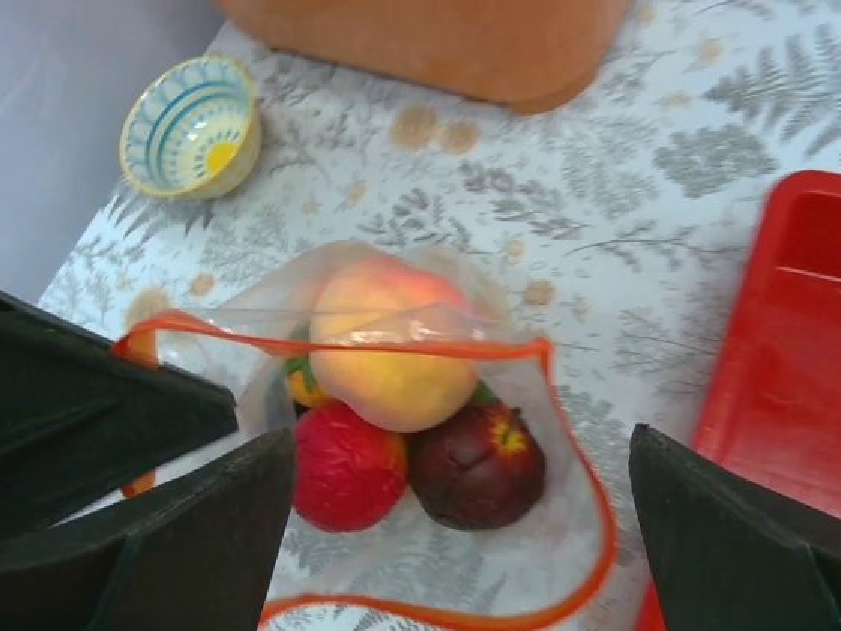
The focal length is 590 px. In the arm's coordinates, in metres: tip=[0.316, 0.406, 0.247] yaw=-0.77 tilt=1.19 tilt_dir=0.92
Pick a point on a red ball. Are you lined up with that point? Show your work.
Red ball: pixel (352, 461)
Going straight down, the gripper lands at: (570, 504)
Offset right in the picture ≈ -0.087 m
Offset up in the picture ≈ 0.013 m
Picture right, in the arm's axes = (cos(yaw), sin(yaw)) = (cos(-0.77), sin(-0.77)) = (0.718, -0.696)
Picture up, in the arm's axes = (-sin(yaw), cos(yaw)) = (0.696, 0.718)
Move = offset right × picture right + offset up × picture up = -0.087 × (0.718, -0.696) + 0.013 × (0.696, 0.718) = (-0.053, 0.070) m
Target = tip + move = (0.316, 0.406) + (-0.053, 0.070) = (0.263, 0.476) m
Length of the move = √((-0.053)² + 0.070²) = 0.088 m
Lined up (within 0.02 m)? 0.088 ≥ 0.02, so no
